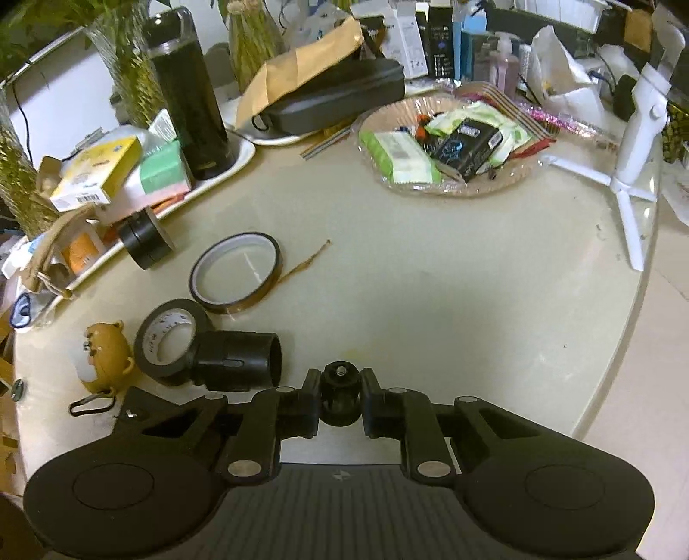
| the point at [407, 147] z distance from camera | 31.5 centimeters. |
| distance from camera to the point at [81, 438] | 20.0 centimeters. |
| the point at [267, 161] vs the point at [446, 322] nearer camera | The point at [446, 322]. |
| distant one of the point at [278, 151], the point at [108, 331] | The point at [278, 151]. |
